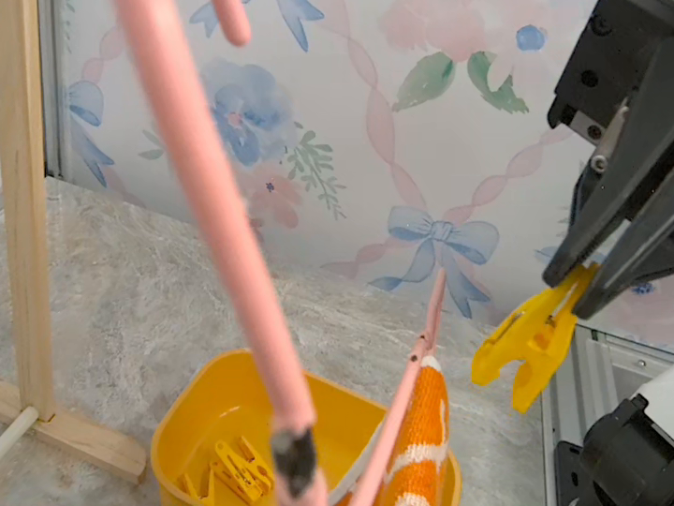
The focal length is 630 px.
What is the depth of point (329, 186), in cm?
84.2
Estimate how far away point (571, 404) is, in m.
0.708
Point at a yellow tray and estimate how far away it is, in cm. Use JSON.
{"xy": [222, 409], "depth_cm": 59.3}
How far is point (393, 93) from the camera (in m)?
0.762
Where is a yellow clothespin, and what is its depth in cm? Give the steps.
Location: (241, 468)
Edge pixels: (219, 441), (265, 495)
Apparent size = sqrt((265 - 219)**2 + (495 - 441)**2) = 71 px
Physical size ~ 5.9 cm
Distance from the camera = focal length * physical size / apparent size = 630 * 5.9 / 71 = 52.4 cm
